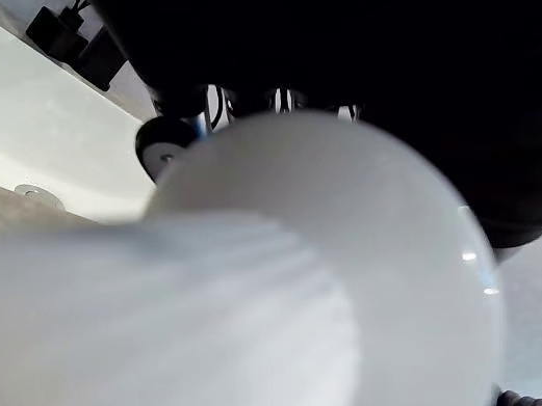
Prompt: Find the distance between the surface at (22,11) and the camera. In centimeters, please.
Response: I'd estimate 45.6 cm.

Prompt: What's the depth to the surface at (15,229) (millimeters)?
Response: Looks like 154 mm.

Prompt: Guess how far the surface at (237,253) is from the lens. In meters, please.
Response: Its depth is about 0.064 m.

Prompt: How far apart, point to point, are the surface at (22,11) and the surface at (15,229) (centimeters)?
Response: They're about 45.2 cm apart.

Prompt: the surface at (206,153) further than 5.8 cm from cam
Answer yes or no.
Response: Yes

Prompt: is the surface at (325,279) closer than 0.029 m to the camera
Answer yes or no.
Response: No

